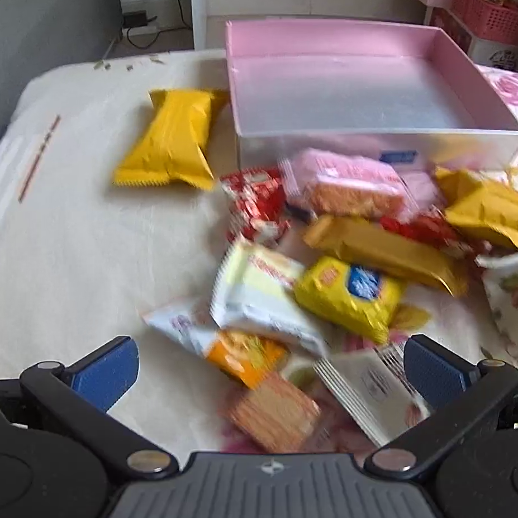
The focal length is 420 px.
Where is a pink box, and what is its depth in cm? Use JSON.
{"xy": [384, 90], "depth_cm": 40.0}
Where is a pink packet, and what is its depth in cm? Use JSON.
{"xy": [322, 181], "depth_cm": 26.8}
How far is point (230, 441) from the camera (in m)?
0.209
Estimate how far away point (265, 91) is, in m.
0.390
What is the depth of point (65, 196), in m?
0.306
